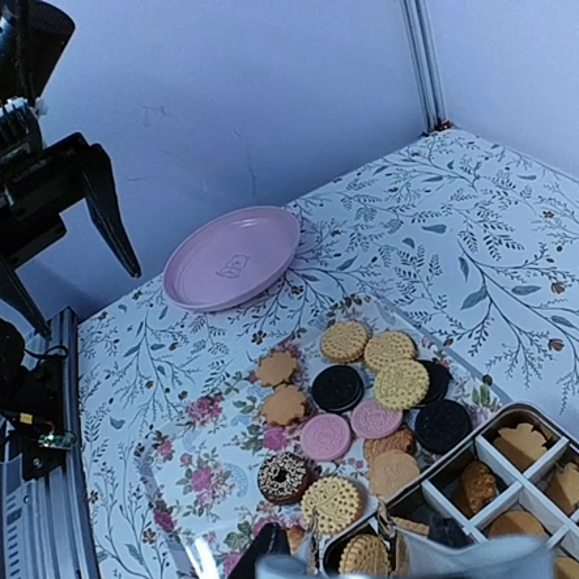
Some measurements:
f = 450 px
Estimate how far the tan cookie at pixel (401,382) sits to the left or right of the gripper tips.
a. left by 4.1 cm b. right by 4.1 cm
b.
Estimate how far the flowered rectangular tray at pixel (199,463) sits to the left or right of the gripper tips.
a. right by 14.3 cm b. left by 14.3 cm
b.
Looking down the gripper's axis, how far ahead of the tips is the flowered rectangular tray at pixel (199,463)?
a. 32.1 cm b. 46.4 cm c. 15.4 cm d. 22.3 cm
d.
how far forward must the claw go to be level with the tan cookie at pixel (401,382)
a. 24.5 cm b. 39.6 cm
a.
